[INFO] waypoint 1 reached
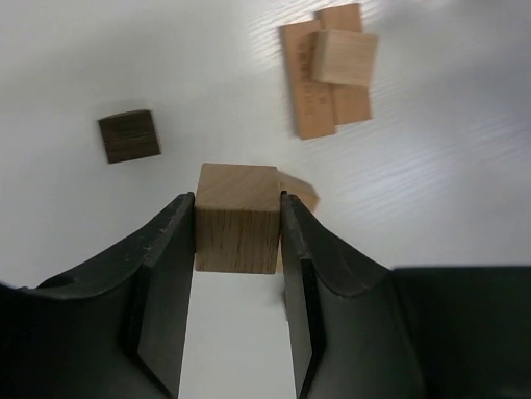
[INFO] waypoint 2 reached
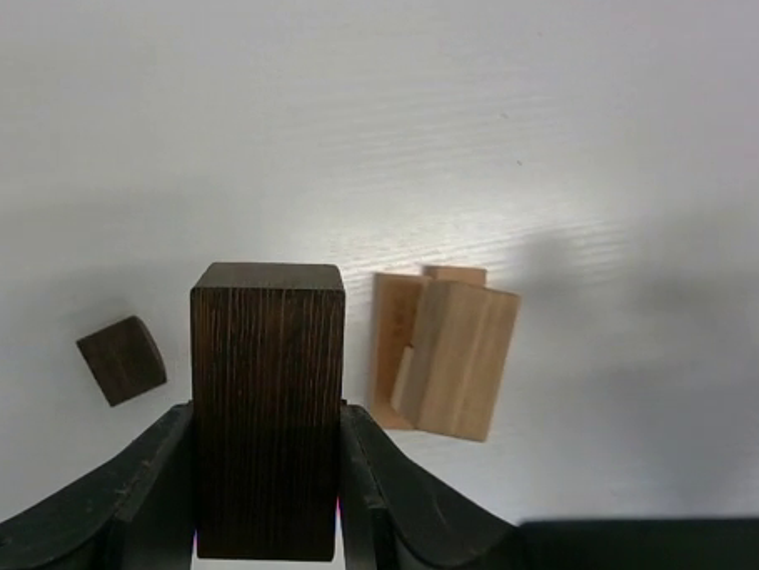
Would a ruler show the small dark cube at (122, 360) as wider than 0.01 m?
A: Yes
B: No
A
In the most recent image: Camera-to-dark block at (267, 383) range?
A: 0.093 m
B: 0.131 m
B
